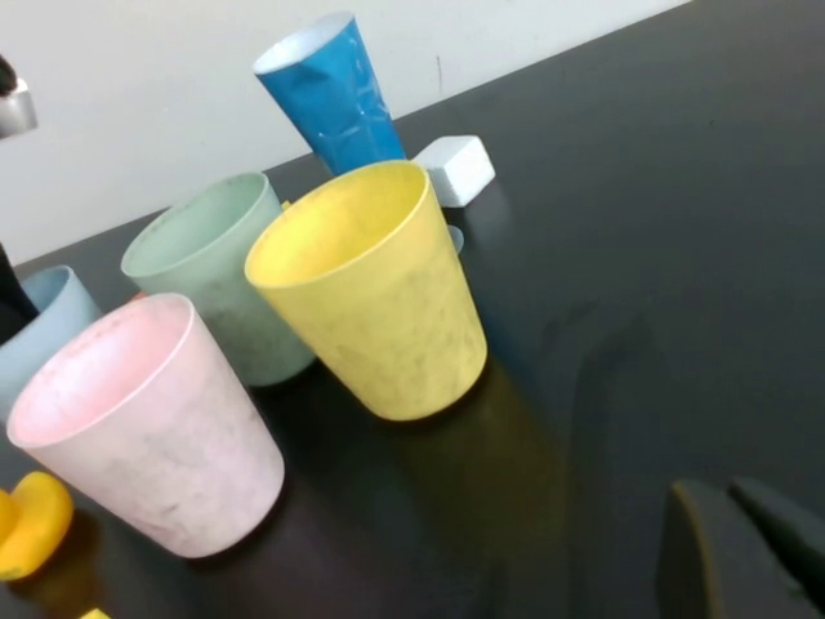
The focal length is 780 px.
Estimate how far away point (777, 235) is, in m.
0.29
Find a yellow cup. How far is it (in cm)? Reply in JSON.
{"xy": [375, 303], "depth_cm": 26.9}
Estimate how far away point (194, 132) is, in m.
0.63
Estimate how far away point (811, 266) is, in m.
0.27
